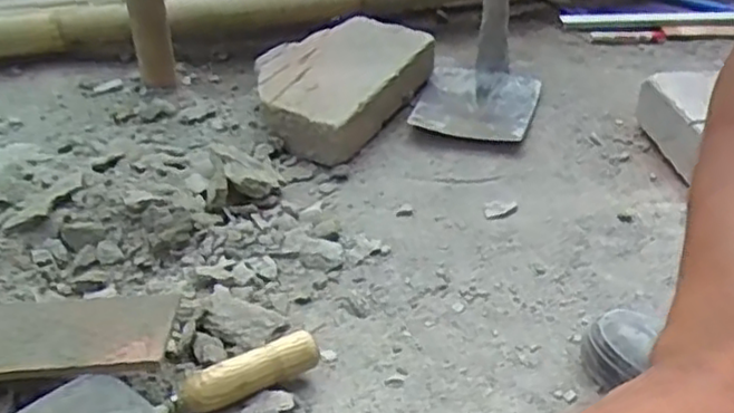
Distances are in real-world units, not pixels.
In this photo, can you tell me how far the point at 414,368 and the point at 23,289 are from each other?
38.7 centimetres

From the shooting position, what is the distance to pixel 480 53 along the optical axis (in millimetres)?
1212

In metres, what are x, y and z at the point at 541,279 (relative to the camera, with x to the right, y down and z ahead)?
(0.190, 0.080, 0.829)

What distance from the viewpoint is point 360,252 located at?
86.2 cm

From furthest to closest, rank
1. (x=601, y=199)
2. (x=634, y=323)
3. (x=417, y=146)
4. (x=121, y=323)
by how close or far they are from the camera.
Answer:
(x=417, y=146), (x=601, y=199), (x=634, y=323), (x=121, y=323)

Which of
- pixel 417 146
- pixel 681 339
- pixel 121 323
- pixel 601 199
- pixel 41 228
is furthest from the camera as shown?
pixel 417 146

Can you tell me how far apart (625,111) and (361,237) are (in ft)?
1.672

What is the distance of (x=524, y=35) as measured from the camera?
1.406 metres

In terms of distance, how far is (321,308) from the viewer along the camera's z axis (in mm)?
784

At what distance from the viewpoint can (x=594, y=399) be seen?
2.263 ft

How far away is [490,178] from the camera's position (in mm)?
997

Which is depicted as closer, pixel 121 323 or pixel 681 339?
pixel 681 339

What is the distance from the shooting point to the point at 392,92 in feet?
3.576

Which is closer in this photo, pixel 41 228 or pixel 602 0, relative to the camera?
pixel 41 228

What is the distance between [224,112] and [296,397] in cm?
58.4

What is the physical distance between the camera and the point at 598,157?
105.6 cm

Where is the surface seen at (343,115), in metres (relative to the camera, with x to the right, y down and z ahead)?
(-0.031, -0.119, 0.992)

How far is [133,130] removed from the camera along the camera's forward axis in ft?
3.469

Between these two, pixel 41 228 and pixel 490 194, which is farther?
pixel 490 194

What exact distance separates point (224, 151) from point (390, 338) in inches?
13.66

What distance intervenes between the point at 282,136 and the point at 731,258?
77.0 cm

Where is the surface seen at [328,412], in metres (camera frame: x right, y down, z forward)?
(-0.033, 0.175, 0.654)

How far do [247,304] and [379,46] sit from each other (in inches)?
20.40
